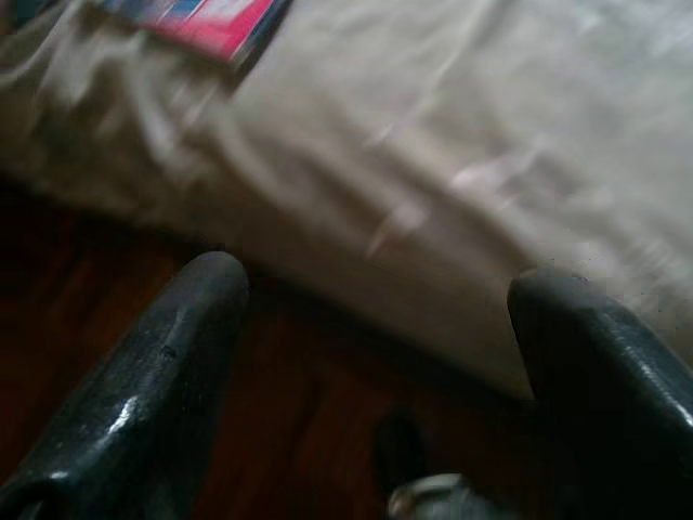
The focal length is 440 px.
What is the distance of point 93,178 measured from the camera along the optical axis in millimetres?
442

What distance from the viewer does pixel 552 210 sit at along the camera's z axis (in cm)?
29.6

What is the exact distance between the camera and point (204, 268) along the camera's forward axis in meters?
0.088

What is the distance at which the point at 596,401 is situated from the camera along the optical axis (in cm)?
6.8

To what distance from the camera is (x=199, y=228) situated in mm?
449

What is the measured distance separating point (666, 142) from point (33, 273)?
1029 mm

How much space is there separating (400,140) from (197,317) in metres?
0.274

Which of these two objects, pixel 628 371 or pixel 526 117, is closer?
pixel 628 371

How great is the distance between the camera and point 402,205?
312 millimetres

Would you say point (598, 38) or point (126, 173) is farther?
point (126, 173)

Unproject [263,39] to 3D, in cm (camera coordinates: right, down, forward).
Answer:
(-6.6, -17.7, 34.6)

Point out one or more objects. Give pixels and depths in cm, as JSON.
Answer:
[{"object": "dark floor", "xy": [109, 293], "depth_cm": 85.1}]

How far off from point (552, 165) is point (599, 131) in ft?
0.153

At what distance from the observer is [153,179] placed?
0.389 m

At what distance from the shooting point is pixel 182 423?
0.064 m

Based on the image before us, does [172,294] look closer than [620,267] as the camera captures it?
Yes

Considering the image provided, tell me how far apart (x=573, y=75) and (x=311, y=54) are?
20.4cm

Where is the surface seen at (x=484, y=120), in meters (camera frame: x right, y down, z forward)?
(0.102, -0.103, 0.318)
